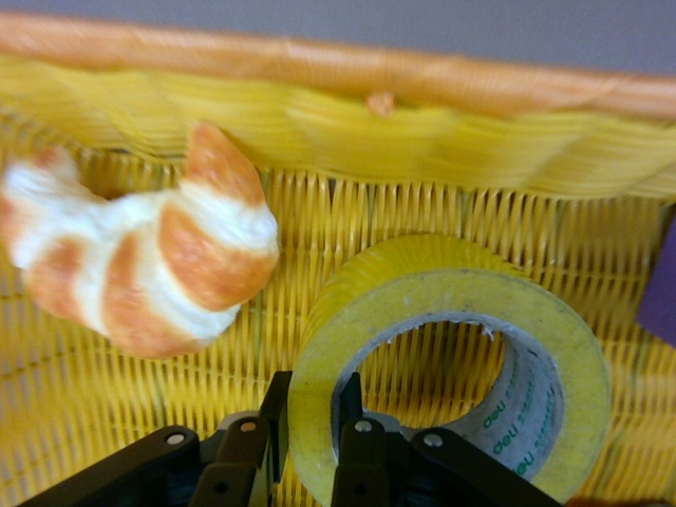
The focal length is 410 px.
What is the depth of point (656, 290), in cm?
17.9
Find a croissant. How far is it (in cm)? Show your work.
Pixel: (137, 254)
Edge pixels: (17, 268), (275, 224)
Size in pixels = √((275 − 17)² + (268 − 224)²) = 262 px
True size ≈ 9.6 cm
Distance = focal length × true size / size in pixels = 410 × 9.6 / 262 = 15.0 cm
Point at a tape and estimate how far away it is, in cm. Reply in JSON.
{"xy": [454, 365], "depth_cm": 19.9}
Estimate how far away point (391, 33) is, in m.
0.166
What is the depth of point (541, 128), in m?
0.125
